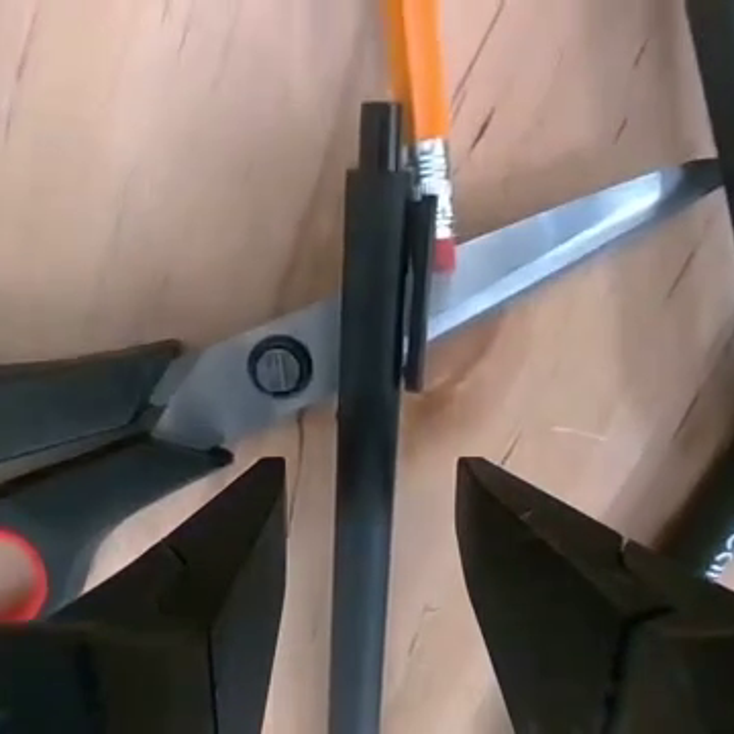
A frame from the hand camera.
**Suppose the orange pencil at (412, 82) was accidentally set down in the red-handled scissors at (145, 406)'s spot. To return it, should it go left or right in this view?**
right

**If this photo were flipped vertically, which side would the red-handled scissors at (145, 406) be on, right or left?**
left

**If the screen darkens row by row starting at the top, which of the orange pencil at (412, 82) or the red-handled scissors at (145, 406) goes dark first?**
the orange pencil

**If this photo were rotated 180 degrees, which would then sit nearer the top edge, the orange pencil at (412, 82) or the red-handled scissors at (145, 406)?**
the red-handled scissors

